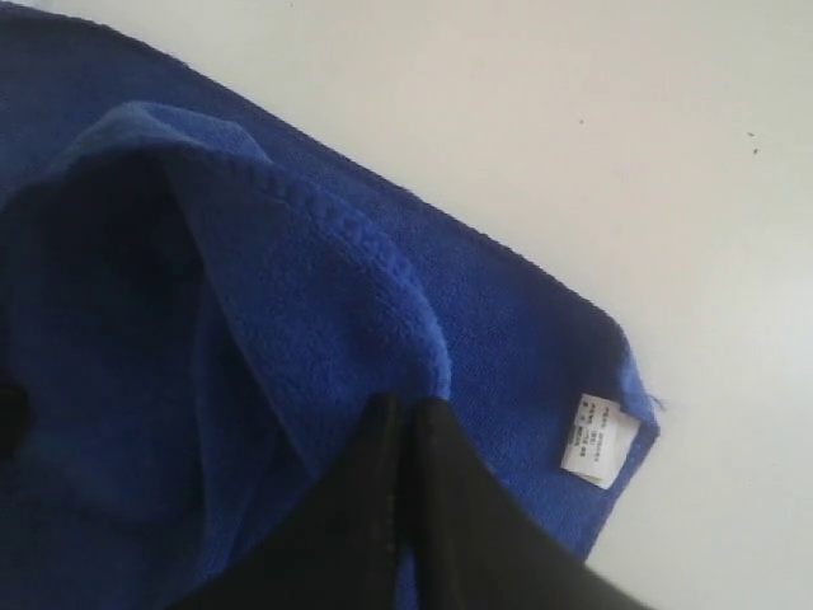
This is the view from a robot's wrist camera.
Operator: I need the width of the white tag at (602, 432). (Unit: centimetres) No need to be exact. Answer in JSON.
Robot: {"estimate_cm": 2}
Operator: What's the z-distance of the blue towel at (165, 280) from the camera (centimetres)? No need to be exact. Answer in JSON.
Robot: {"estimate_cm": 20}
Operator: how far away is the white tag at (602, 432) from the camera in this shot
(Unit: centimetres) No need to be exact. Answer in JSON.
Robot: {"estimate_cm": 20}
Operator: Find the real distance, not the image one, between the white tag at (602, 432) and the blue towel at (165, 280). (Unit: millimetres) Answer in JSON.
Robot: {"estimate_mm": 147}
